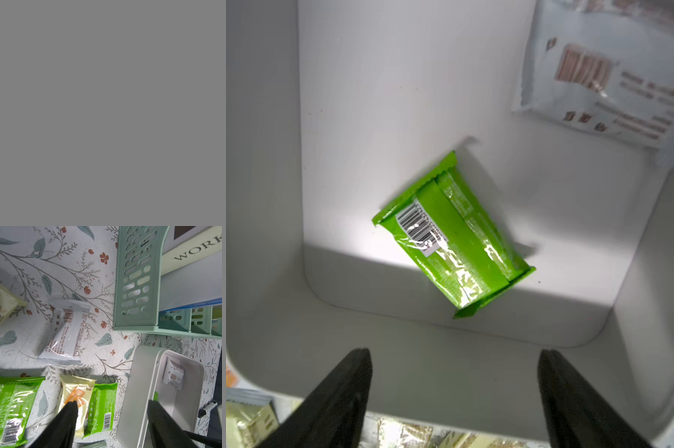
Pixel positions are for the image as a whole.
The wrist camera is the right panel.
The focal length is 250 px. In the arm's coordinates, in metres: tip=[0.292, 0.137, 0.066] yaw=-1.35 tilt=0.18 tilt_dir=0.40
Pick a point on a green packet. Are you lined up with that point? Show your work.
Green packet: pixel (454, 236)
Spot straight below the gripper: (461, 297)
Gap right in the picture ≈ -0.004 m
Gap up in the picture ≈ 0.032 m
Picture right, in the arm's axes = (cos(yaw), sin(yaw)) = (cos(-1.35), sin(-1.35)) = (0.219, -0.976)
Picture up, in the arm's axes = (-sin(yaw), cos(yaw)) = (0.976, 0.219)
Move = gap right · picture right + gap up · picture up = -0.004 · (0.219, -0.976) + 0.032 · (0.976, 0.219) = (0.030, 0.011) m
New position = tip + move = (0.292, 0.137) + (0.030, 0.011) = (0.322, 0.148) m
Length of the move = √(0.030² + 0.011²) = 0.032 m
Lined up (within 0.02 m)? 0.032 ≥ 0.02, so no
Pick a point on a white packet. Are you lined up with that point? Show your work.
White packet: pixel (621, 74)
Spot straight below the gripper: (461, 297)
Gap right in the picture ≈ 0.063 m
Gap up in the picture ≈ 0.100 m
Picture right, in the arm's axes = (cos(yaw), sin(yaw)) = (cos(-1.35), sin(-1.35)) = (0.219, -0.976)
Picture up, in the arm's axes = (-sin(yaw), cos(yaw)) = (0.976, 0.219)
Move = gap right · picture right + gap up · picture up = 0.063 · (0.219, -0.976) + 0.100 · (0.976, 0.219) = (0.111, -0.040) m
New position = tip + move = (0.292, 0.137) + (0.111, -0.040) = (0.403, 0.097) m
Length of the move = √(0.111² + (-0.040)²) = 0.118 m
Lined up (within 0.02 m)? 0.118 ≥ 0.02, so no
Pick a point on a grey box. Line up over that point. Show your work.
Grey box: pixel (258, 194)
Spot straight below the gripper: (461, 297)
Gap right in the picture ≈ -0.087 m
Gap up in the picture ≈ 0.053 m
Picture right, in the arm's axes = (cos(yaw), sin(yaw)) = (cos(-1.35), sin(-1.35)) = (0.219, -0.976)
Picture up, in the arm's axes = (-sin(yaw), cos(yaw)) = (0.976, 0.219)
Move = gap right · picture right + gap up · picture up = -0.087 · (0.219, -0.976) + 0.053 · (0.976, 0.219) = (0.033, 0.097) m
New position = tip + move = (0.292, 0.137) + (0.033, 0.097) = (0.325, 0.234) m
Length of the move = √(0.033² + 0.097²) = 0.102 m
Lined up to begin with (within 0.02 m)? 0.102 ≥ 0.02, so no
